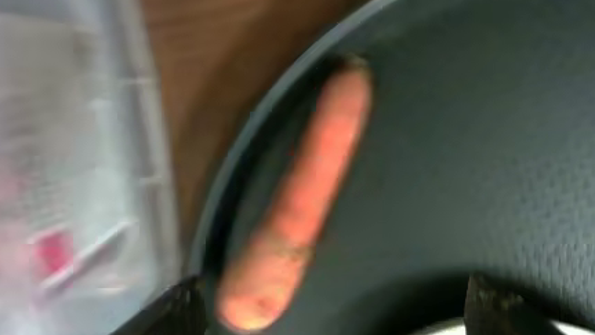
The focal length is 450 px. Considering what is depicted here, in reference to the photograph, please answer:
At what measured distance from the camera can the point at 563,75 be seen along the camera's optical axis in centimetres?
18.5

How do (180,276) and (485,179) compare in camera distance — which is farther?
(180,276)

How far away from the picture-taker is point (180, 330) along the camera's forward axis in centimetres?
8.4

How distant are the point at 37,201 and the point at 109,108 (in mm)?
76

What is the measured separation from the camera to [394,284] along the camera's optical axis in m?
0.22

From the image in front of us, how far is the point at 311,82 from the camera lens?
190 millimetres

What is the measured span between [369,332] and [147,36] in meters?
0.18

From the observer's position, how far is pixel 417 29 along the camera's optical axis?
19.1 cm

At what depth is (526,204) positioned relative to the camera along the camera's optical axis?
0.20 meters

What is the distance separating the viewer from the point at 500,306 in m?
0.07

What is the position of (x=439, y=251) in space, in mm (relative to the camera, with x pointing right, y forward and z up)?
(68, 212, -40)

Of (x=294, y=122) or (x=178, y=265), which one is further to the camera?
(x=178, y=265)

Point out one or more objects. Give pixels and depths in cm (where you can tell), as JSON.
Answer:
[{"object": "clear tub", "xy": [77, 98]}, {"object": "orange carrot stick", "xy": [304, 195], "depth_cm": 19.3}, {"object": "round black tray", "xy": [559, 98], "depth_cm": 18.8}]

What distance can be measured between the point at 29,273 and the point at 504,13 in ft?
0.64

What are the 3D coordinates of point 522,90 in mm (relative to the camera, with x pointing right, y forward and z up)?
(101, 190, 34)

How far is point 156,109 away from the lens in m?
0.22

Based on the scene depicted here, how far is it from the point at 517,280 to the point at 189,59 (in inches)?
7.39
